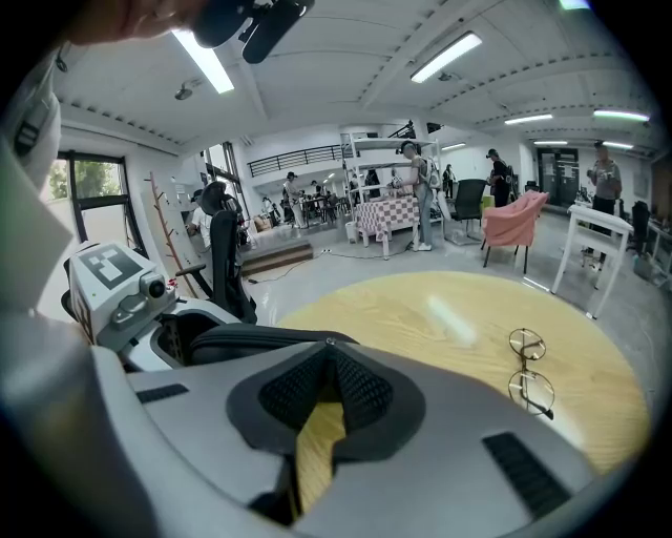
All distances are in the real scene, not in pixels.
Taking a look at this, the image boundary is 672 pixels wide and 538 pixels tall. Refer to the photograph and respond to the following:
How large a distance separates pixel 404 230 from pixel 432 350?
3.568 metres

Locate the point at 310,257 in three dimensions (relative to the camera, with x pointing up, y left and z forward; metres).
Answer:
(0.147, 0.425, 2.853)

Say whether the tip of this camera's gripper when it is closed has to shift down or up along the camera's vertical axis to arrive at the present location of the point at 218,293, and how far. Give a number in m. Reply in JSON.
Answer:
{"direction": "down", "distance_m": 0.080}

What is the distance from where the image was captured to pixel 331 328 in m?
0.234

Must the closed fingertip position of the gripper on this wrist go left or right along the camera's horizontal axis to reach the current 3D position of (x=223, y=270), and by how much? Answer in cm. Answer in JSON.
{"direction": "left", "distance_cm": 52.7}

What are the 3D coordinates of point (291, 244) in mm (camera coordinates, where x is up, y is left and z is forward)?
(424, 827, 3034)

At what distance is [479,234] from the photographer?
7.492ft

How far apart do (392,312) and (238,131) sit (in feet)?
12.694

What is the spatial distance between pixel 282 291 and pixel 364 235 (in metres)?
1.661

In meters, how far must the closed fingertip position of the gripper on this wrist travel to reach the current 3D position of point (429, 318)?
0.178

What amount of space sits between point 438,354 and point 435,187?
2412 mm

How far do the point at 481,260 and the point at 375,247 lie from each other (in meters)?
1.610

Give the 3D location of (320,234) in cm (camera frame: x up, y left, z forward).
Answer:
(66.9, 28.0, 336.8)

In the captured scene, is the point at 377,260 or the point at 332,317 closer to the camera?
the point at 332,317

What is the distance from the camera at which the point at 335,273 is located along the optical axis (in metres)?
2.108

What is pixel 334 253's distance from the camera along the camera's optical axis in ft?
9.249

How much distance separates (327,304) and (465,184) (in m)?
2.554

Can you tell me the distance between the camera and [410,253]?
2184mm

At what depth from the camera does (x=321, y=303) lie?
0.297 metres

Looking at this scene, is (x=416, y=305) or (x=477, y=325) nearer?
(x=477, y=325)

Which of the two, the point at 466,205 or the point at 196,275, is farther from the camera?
the point at 466,205

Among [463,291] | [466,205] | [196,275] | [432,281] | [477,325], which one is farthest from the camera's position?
[466,205]

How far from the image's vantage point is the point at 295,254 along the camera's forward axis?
9.355ft

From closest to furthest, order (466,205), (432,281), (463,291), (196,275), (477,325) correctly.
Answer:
(477,325)
(463,291)
(432,281)
(196,275)
(466,205)

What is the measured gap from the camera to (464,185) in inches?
65.94

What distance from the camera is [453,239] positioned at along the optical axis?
232.5 centimetres

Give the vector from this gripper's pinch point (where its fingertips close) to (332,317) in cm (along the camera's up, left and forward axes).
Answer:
(-3.2, -0.4, 14.9)
